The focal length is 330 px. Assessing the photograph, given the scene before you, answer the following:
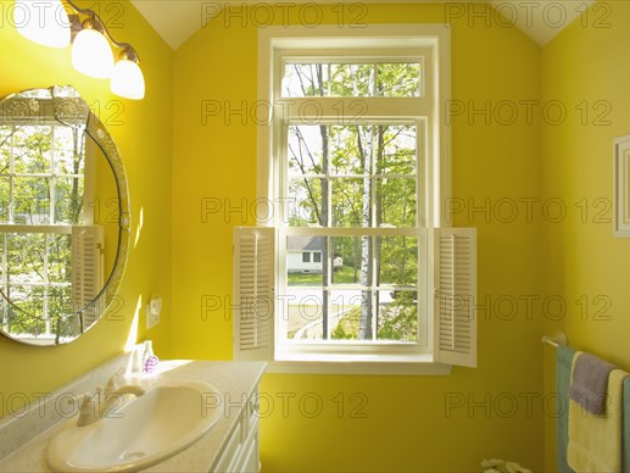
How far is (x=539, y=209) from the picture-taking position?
1.57 m

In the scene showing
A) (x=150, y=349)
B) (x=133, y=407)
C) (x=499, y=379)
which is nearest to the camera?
(x=133, y=407)

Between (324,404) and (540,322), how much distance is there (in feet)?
3.66

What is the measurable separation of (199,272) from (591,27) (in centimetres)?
200

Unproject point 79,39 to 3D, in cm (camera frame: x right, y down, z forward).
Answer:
(-66, -55, 93)

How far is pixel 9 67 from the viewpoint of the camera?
32.7 inches

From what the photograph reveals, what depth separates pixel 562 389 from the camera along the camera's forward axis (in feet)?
4.43

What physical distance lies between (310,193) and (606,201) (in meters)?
1.24

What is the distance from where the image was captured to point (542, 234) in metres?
1.57

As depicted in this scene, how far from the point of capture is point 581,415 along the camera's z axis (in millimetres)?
1203

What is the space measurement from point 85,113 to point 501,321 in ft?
6.16

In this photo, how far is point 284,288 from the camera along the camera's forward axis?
1708 mm

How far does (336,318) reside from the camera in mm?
1705

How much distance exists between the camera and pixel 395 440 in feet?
5.21

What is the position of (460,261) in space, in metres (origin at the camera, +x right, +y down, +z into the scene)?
(0.66, 0.11, 1.48)

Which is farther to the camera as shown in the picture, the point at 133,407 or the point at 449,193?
the point at 449,193

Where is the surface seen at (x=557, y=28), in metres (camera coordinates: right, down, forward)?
(1.09, -0.93, 1.46)

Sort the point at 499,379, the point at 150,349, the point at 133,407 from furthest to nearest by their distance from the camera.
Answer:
the point at 499,379 > the point at 150,349 > the point at 133,407

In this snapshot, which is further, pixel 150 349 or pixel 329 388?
pixel 329 388

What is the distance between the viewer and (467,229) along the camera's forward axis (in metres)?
1.46

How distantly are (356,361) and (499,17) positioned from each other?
179cm

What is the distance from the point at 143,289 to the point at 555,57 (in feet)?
6.93
